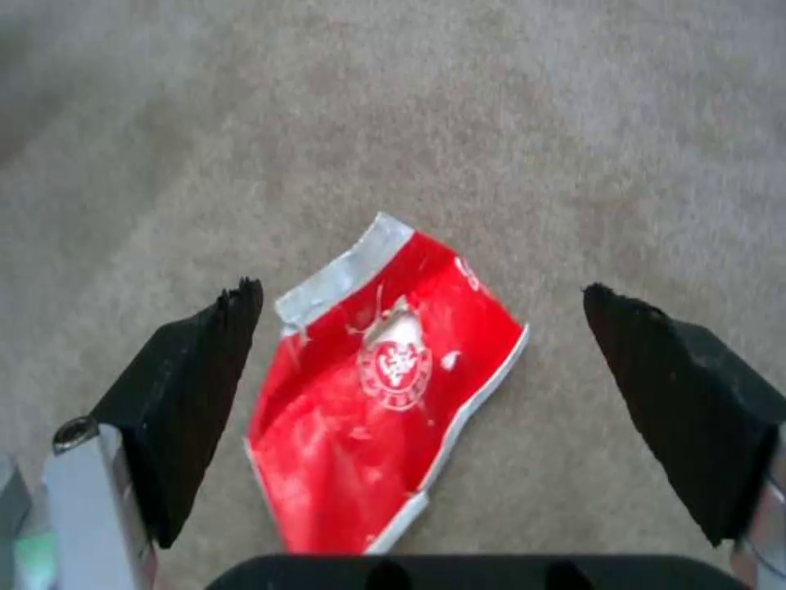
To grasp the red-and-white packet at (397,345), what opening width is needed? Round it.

10cm

